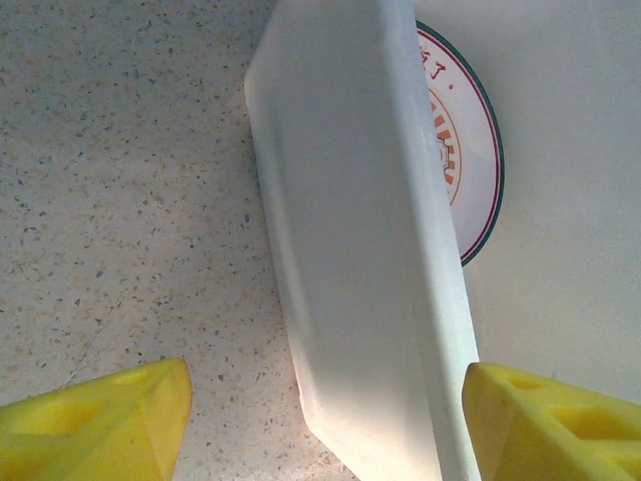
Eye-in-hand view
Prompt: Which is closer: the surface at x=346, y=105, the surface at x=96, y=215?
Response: surface at x=346, y=105

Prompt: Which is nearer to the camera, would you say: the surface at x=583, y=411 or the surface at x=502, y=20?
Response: surface at x=583, y=411

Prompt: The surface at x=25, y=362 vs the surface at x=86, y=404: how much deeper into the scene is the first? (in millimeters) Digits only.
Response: 133

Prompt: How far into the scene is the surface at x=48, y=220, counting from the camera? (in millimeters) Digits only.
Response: 214

